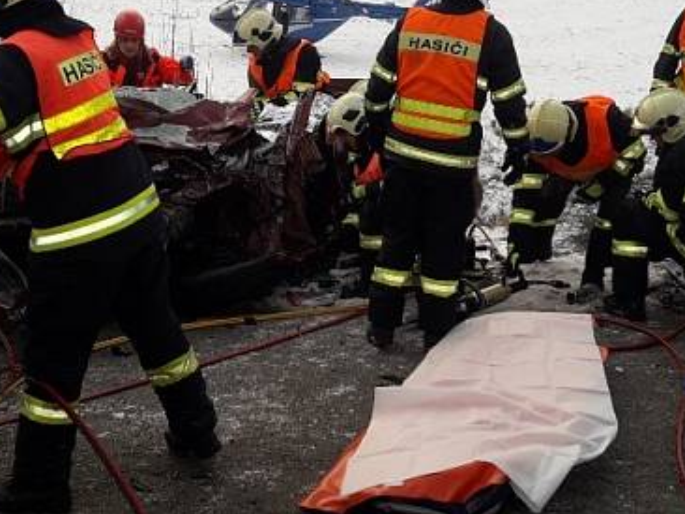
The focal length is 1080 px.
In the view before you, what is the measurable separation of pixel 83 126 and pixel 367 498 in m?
1.56

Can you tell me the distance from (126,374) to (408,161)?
67.6 inches

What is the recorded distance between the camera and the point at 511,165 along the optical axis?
5.94m

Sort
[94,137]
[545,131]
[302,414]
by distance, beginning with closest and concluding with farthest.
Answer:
[94,137] → [302,414] → [545,131]

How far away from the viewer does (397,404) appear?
13.7 ft

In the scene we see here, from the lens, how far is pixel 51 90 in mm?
3525

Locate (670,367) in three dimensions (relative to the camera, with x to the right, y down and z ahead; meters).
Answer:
(1.56, 0.52, 5.27)

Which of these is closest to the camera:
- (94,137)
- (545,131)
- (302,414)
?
(94,137)

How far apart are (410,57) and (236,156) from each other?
4.50 feet

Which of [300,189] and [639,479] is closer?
[639,479]

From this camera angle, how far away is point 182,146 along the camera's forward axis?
5868 millimetres

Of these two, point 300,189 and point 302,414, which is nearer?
point 302,414

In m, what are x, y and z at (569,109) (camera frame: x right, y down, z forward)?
(1.27, -0.83, 6.06)

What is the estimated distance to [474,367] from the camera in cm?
439

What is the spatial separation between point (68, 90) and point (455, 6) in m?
2.27

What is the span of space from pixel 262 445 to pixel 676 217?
8.55 ft

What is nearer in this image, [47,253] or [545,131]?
[47,253]

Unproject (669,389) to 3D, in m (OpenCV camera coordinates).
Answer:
(1.47, 0.59, 5.01)

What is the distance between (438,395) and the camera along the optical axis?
4.10 m

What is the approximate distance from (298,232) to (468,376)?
7.37 feet

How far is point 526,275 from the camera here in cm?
690

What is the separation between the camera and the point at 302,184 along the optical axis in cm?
628

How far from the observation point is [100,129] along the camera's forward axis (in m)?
3.65
